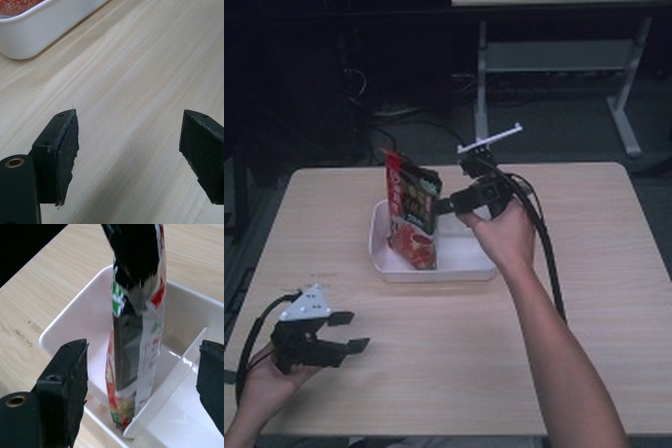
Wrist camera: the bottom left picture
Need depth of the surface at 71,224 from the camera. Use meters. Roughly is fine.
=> approx. 0.48 m
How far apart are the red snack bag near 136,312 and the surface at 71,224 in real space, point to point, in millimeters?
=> approx. 418 mm
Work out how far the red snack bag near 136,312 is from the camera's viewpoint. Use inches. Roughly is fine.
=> approx. 5 in
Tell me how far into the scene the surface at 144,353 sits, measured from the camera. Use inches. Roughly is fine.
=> approx. 6 in
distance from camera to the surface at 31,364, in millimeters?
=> approx. 346 mm
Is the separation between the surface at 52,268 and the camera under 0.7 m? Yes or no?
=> yes
